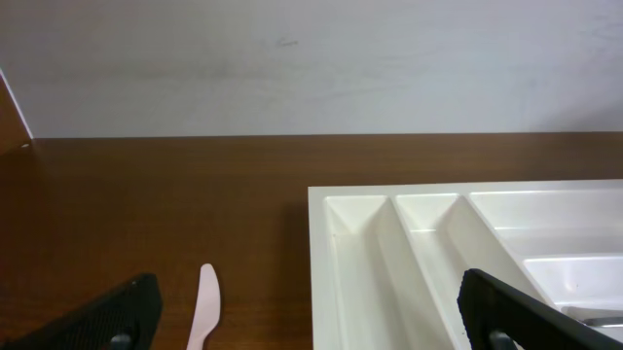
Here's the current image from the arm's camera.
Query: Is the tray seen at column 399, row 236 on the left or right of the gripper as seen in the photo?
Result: right
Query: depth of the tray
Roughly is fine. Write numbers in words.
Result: thirty-one centimetres
